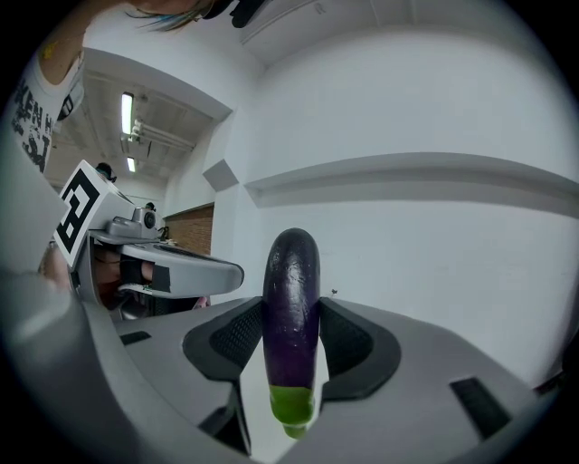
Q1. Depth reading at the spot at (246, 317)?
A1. 81 millimetres

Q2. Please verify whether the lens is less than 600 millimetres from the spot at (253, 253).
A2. no

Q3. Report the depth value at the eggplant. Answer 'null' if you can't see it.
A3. 91 millimetres

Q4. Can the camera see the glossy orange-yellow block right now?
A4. no

